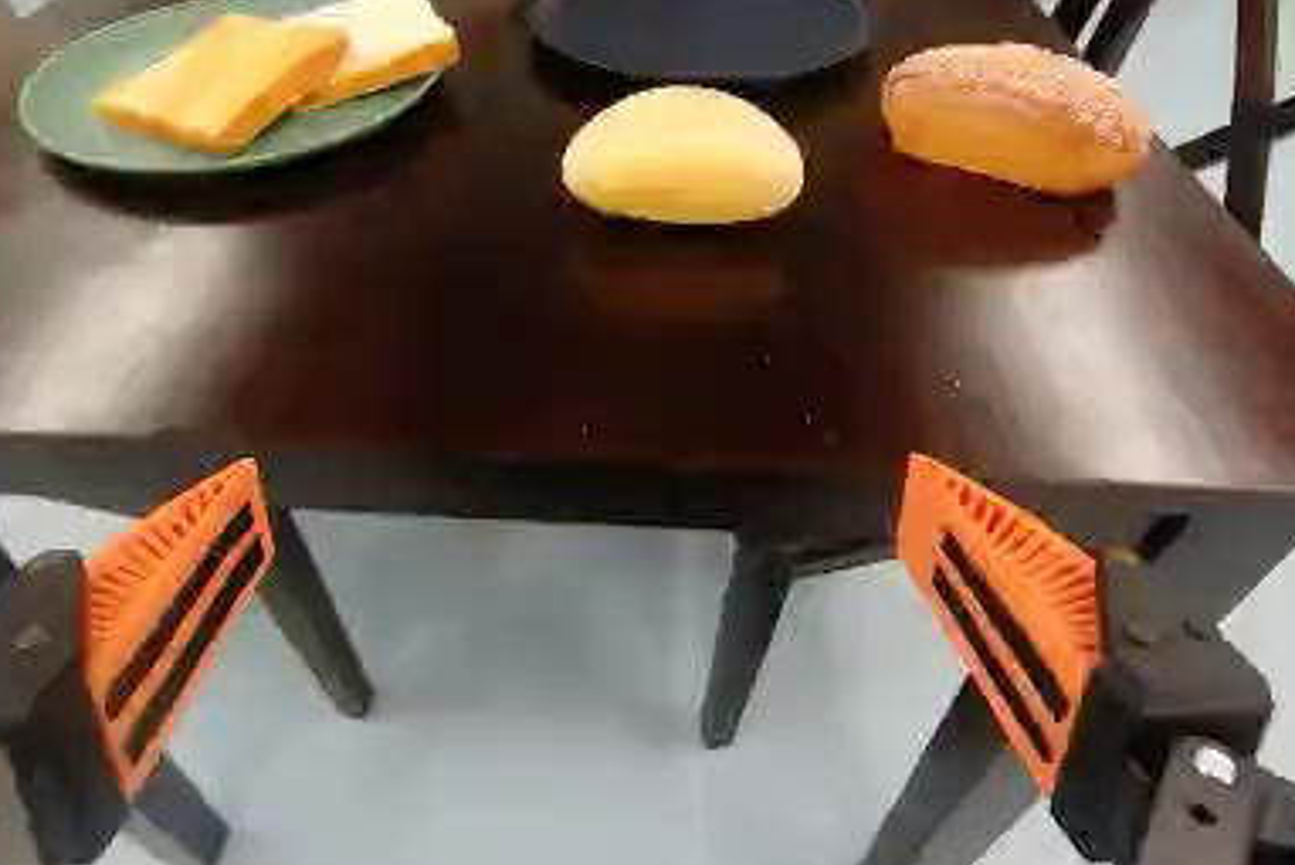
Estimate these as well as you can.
1. What's the sprinkled loaf's width? Answer in millimetres.
71
2. Depth-wise, the empty dark plate at column 696, row 11 or the bun: which comes first?
bun
3. Kindly provide the distance between the green plate at column 76, row 103 and the sprinkled loaf. Answer in millimetres.
548
4. Estimate how far from the lens the green plate at column 76, row 103 is. Answer in millimetres.
502
